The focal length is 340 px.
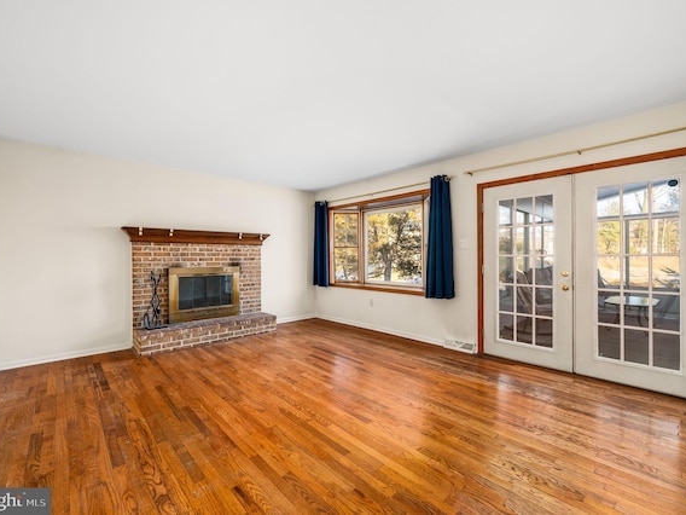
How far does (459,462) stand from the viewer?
1.95 metres

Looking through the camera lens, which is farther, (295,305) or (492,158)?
(295,305)

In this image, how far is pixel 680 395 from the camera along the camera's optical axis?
2.74 meters

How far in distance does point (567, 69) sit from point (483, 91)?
54cm

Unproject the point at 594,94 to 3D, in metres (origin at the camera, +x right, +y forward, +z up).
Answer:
(1.96, 2.57, 1.26)

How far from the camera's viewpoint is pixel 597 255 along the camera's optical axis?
318 centimetres

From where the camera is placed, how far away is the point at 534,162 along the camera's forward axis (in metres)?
3.59

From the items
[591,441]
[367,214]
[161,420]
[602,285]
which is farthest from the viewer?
[367,214]

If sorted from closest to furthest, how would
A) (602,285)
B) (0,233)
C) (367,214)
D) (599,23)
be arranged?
(599,23) → (602,285) → (0,233) → (367,214)

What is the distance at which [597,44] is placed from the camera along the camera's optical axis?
1960 millimetres

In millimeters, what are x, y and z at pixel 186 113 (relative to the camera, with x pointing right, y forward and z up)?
(-1363, 3014, 1263)

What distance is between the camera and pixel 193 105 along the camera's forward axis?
287 centimetres

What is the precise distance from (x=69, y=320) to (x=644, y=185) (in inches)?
242

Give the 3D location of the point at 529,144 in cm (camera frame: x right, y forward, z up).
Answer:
(203, 362, 123)

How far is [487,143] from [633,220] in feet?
5.15

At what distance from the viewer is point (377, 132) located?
3.43 meters

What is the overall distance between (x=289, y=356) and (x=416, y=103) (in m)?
3.02

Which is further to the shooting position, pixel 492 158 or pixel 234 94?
pixel 492 158

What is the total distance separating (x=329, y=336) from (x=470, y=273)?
218 cm

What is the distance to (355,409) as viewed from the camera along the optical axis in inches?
104

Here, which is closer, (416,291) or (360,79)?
(360,79)

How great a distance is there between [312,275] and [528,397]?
431 centimetres

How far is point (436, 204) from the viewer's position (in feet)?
14.4
